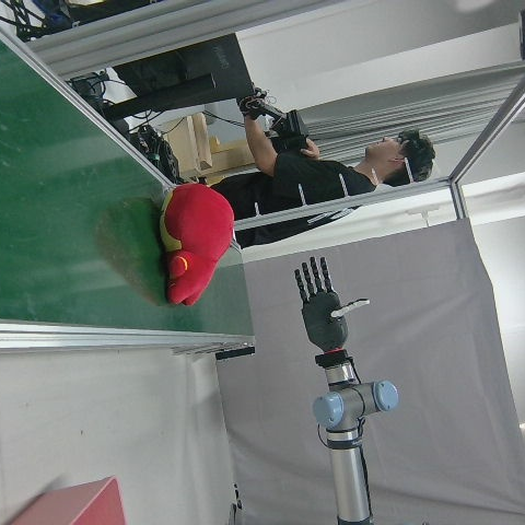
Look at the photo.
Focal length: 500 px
how big is the toy located at x=196, y=213 lengthwise 0.191 metres.
please estimate depth for the toy located at x=196, y=213 0.787 metres.
